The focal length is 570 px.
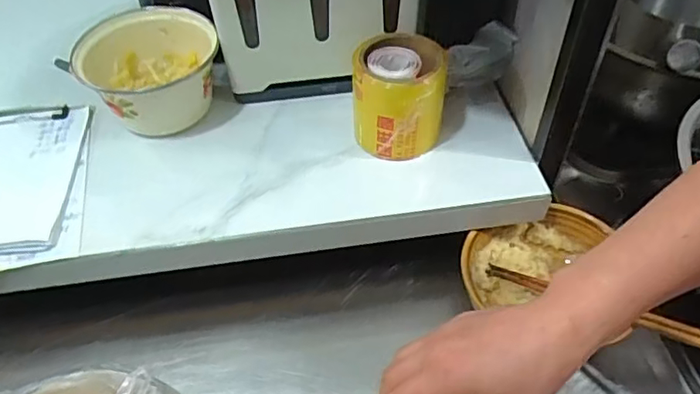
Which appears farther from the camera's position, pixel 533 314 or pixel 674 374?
pixel 674 374

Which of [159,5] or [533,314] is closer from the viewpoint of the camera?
[533,314]

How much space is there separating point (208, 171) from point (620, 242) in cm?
42.7

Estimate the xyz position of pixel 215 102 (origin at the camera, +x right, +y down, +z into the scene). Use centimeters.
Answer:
(-16.9, -11.9, 71.0)

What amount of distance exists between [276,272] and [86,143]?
0.887 ft

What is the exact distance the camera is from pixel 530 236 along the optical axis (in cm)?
64.5

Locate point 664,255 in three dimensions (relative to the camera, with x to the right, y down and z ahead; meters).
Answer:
(0.204, 0.038, 0.367)

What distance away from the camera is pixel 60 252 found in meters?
0.556

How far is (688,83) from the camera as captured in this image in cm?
66.9

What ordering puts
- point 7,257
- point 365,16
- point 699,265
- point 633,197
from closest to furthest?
1. point 699,265
2. point 7,257
3. point 365,16
4. point 633,197

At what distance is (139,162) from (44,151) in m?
0.116

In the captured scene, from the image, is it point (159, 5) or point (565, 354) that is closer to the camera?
point (565, 354)

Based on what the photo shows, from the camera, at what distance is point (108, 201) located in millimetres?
608

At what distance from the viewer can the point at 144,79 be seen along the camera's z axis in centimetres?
67.6

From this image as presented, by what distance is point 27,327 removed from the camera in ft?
2.081

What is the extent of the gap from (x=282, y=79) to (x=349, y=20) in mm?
109

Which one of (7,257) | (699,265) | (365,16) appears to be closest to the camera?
(699,265)

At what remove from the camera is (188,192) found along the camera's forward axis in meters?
0.618

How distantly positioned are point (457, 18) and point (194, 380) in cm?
47.6

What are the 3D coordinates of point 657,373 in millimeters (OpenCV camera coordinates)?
(346, 199, 637)

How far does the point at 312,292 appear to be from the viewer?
26.40 inches

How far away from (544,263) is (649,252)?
0.272 m

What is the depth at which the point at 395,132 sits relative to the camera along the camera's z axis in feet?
1.963
